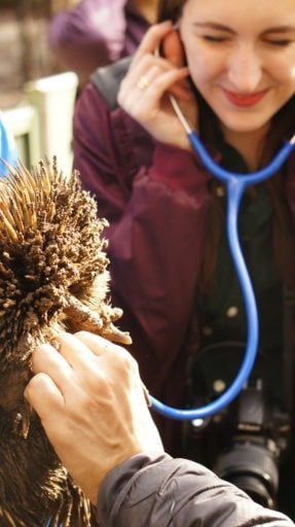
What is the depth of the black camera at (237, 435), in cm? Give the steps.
Edges: (243, 342), (225, 479)
Real size ≈ 16.5 cm
Size in the image = sqrt((243 - 225)^2 + (479 - 342)^2) = 138 px
Focal length ≈ 1300 px
Depth = focal length * real size / size in the image = 1300 * 16.5 / 138 = 155.4 cm
